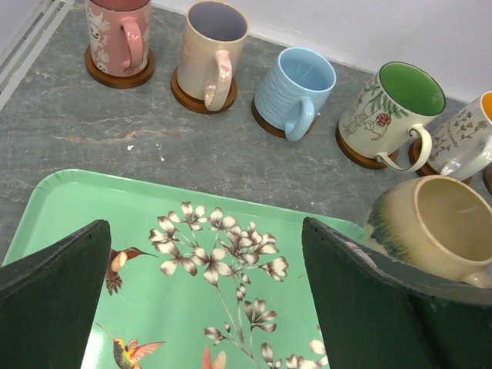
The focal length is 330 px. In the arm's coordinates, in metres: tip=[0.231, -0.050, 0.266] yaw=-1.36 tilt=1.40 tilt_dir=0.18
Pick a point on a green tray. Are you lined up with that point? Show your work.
Green tray: at (186, 313)
Spot straight below the gripper: (162, 314)
Offset right in the image ≈ 0.027 m
Offset up in the image ≈ 0.002 m
Image right, in the arm's axes = (cos(yaw), sin(yaw)) = (cos(-1.36), sin(-1.36)) = (0.209, -0.978)
Image up, in the arm's axes = (-sin(yaw), cos(yaw)) = (0.978, 0.209)
Move = offset right × image right + offset up × image up = 0.027 × (0.209, -0.978) + 0.002 × (0.978, 0.209) = (0.008, -0.026) m
New position = tip + move = (0.231, -0.050) + (0.008, -0.026) = (0.239, -0.076) m
Length of the move = √(0.008² + (-0.026)²) = 0.027 m
Lined up (within 0.02 m)? 0.027 ≥ 0.02, so no
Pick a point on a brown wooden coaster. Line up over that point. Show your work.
Brown wooden coaster: at (116, 82)
Spot straight below the gripper: (162, 314)
Offset right in the image ≈ -0.090 m
Offset up in the image ≈ 0.328 m
Image right, in the arm's axes = (cos(yaw), sin(yaw)) = (cos(-1.36), sin(-1.36)) = (0.209, -0.978)
Image up, in the arm's axes = (-sin(yaw), cos(yaw)) = (0.978, 0.209)
Move = offset right × image right + offset up × image up = -0.090 × (0.209, -0.978) + 0.328 × (0.978, 0.209) = (0.302, 0.157) m
New position = tip + move = (0.231, -0.050) + (0.302, 0.157) = (0.533, 0.107) m
Length of the move = √(0.302² + 0.157²) = 0.340 m
Already lined up (within 0.02 m)? 0.340 ≥ 0.02, so no
